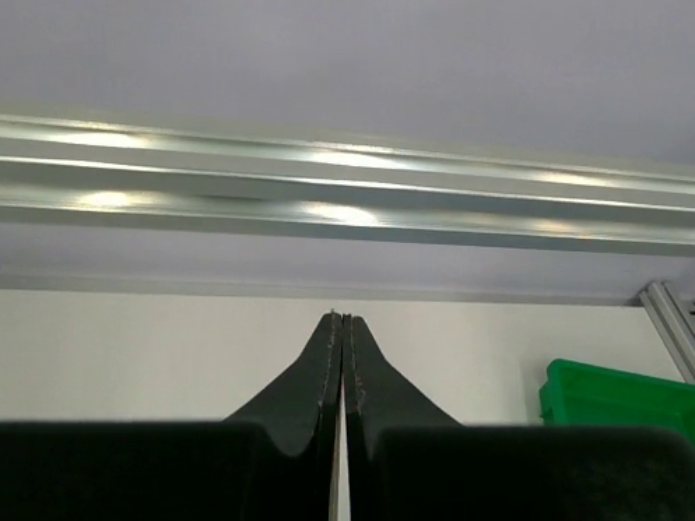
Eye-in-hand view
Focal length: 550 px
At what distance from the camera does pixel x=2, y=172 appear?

Roughly 17.3 centimetres.

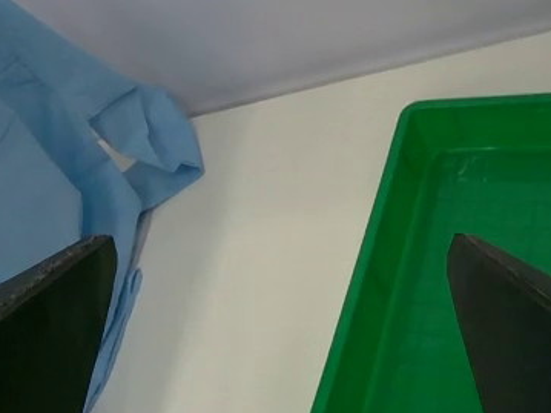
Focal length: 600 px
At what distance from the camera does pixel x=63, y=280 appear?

Roughly 11.8 centimetres.

